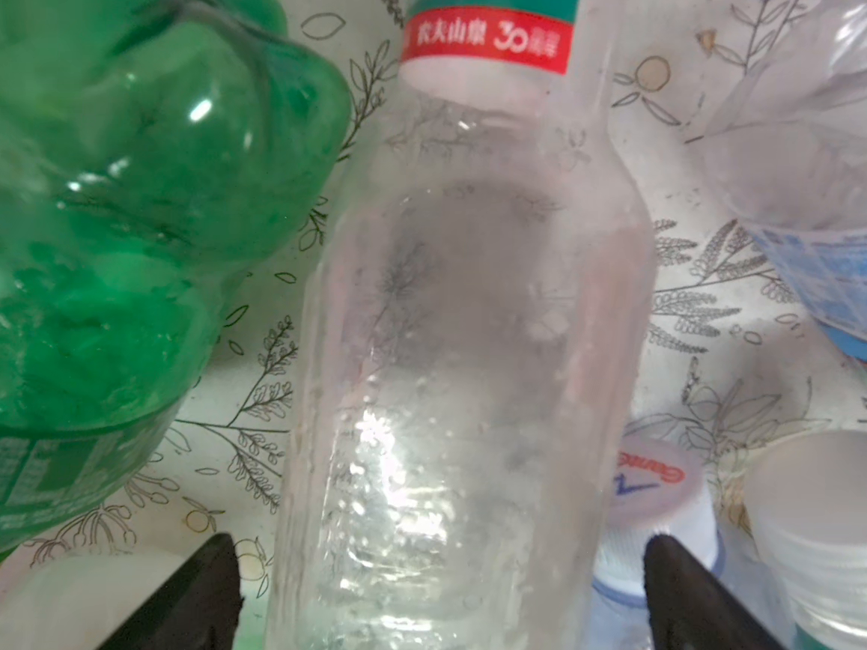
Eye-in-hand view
Suppose the white-labelled bottle at (x=857, y=526) and the green bottle at (x=123, y=126) swapped spots. In the image, which side of the white-labelled bottle at (x=857, y=526) would the green bottle at (x=123, y=126) then be on: left or right? Return JSON.
=> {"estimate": "right"}
If the green bottle at (x=123, y=126) got shoved away from the white-labelled bottle at (x=857, y=526), would it move to the right from the camera's view? Return JSON.
=> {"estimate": "no"}
A scanner reads this picture one horizontal line at a time, beginning with the top line. Which of the white-labelled bottle at (x=857, y=526) or the green bottle at (x=123, y=126) does it reach first? Return JSON.
=> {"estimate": "the green bottle"}
